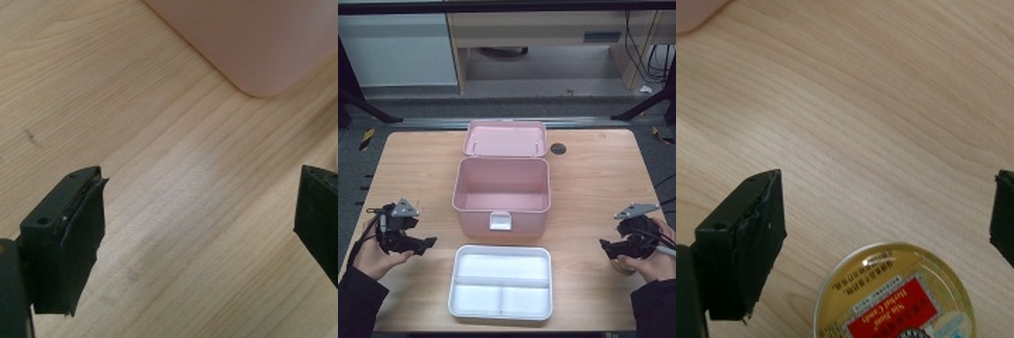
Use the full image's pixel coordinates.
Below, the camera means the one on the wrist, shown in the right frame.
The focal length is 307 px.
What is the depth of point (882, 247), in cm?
13.5
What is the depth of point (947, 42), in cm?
21.1
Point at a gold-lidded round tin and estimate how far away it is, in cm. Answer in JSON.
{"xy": [895, 292], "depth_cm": 12.9}
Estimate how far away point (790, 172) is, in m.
0.171
